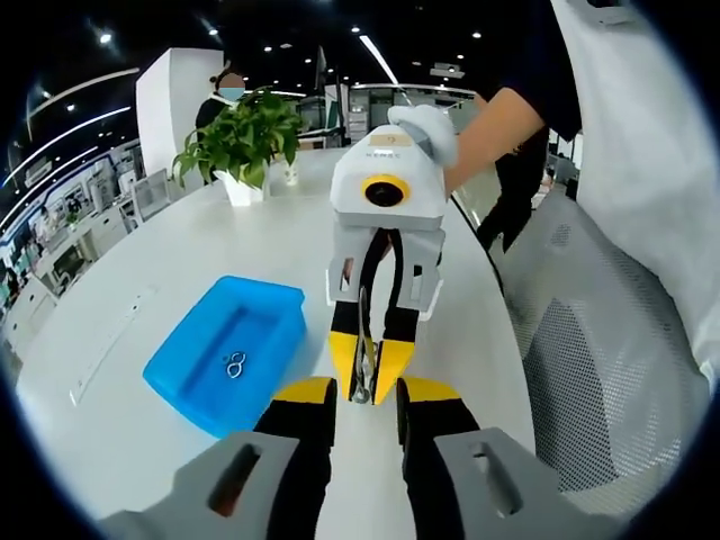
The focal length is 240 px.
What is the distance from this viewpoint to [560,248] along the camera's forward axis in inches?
9.01

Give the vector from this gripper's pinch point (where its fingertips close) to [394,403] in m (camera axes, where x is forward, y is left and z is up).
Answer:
(0.074, -0.023, -0.060)

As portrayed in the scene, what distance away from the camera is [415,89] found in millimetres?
4480

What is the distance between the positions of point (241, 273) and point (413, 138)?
33.5 cm

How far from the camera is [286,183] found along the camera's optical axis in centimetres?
79.4

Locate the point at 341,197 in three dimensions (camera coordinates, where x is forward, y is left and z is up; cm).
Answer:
(14.7, 1.5, 4.8)

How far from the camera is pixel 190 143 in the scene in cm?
47.2

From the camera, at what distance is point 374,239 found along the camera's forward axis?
0.588 ft

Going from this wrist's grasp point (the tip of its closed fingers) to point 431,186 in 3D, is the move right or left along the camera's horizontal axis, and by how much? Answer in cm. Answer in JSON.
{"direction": "right", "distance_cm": 3.7}

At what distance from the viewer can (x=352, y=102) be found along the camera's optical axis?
4.770m

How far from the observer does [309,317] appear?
0.917 feet

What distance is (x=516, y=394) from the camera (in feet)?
0.583

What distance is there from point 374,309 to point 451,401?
8.12 inches

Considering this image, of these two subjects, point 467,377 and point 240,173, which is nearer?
point 467,377

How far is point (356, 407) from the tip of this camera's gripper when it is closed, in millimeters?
96

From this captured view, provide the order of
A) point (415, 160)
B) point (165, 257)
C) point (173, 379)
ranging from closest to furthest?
point (415, 160) → point (173, 379) → point (165, 257)

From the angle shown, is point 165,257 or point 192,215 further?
point 192,215

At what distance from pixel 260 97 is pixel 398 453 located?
763 mm

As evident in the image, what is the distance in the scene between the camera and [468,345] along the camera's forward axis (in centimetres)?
23.5

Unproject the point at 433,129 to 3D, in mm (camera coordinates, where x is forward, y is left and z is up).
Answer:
(126, -44, 89)

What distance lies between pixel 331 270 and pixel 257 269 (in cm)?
24.2

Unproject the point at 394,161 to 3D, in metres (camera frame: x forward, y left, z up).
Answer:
(0.121, -0.016, 0.061)

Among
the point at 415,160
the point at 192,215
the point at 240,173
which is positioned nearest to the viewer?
the point at 415,160

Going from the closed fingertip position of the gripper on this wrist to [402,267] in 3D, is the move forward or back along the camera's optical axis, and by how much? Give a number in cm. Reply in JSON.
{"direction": "forward", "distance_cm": 5.2}

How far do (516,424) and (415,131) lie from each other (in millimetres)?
257

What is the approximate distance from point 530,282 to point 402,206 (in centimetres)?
24.9

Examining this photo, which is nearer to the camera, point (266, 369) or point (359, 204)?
point (359, 204)
